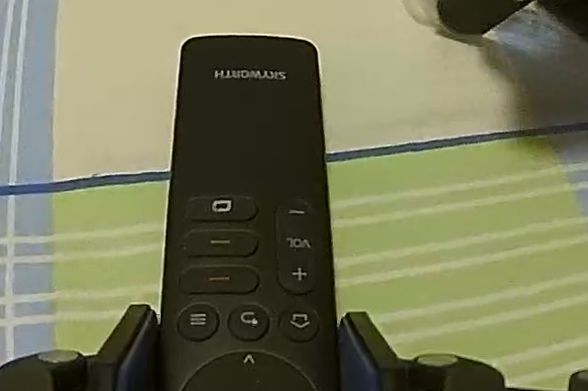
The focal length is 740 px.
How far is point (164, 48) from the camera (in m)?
0.225
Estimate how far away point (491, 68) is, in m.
0.226
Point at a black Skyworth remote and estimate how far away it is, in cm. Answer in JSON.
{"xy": [248, 381], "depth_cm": 14.2}
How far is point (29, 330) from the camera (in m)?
0.166
